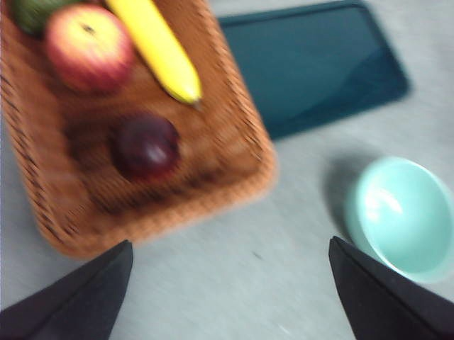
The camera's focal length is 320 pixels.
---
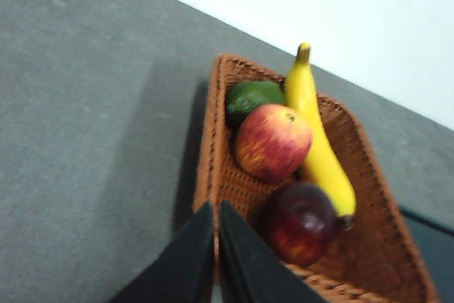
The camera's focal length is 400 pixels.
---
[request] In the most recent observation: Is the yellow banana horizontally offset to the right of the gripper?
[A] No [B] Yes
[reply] [B]
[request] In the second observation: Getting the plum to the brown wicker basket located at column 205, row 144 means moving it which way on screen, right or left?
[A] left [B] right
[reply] [A]
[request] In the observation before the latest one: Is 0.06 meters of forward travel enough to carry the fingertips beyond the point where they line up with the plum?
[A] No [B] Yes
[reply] [A]
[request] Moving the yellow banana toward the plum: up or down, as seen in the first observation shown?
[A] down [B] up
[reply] [A]
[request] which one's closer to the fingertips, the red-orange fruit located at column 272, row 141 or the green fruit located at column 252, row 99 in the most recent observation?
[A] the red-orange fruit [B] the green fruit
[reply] [A]
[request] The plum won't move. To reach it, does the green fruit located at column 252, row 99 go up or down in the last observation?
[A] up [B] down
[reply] [B]
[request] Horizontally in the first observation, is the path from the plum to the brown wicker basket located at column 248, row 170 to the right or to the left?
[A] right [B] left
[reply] [A]
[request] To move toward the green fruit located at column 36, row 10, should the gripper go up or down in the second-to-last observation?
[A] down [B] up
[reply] [B]
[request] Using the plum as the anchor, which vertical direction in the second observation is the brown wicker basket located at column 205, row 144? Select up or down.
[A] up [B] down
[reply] [A]
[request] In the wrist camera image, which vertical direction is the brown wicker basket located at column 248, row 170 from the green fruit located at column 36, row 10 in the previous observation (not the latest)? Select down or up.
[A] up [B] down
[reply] [B]
